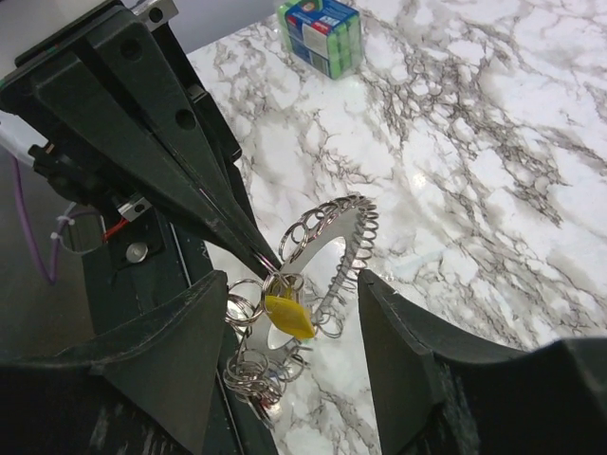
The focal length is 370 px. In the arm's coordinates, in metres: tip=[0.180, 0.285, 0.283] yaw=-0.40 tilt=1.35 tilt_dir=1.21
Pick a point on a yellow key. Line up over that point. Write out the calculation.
Yellow key: pixel (289, 317)
Going straight down, the gripper lands at: (308, 308)
Error right in the picture ≈ -0.010 m
Error up in the picture ≈ -0.004 m
Picture right, in the arm's axes = (cos(yaw), sin(yaw)) = (cos(-0.40), sin(-0.40)) = (0.921, -0.389)
Picture up, in the arm's axes = (-sin(yaw), cos(yaw)) = (0.389, 0.921)
Move = error right * picture right + error up * picture up = -0.010 * (0.921, -0.389) + (-0.004) * (0.389, 0.921) = (-0.011, 0.000) m
Goal = tip + move = (0.180, 0.285) + (-0.011, 0.000) = (0.169, 0.285) m
Length of the move = sqrt((-0.011)^2 + 0.000^2) = 0.011 m
Lined up before the move (within 0.02 m)? 0.011 < 0.02, so yes
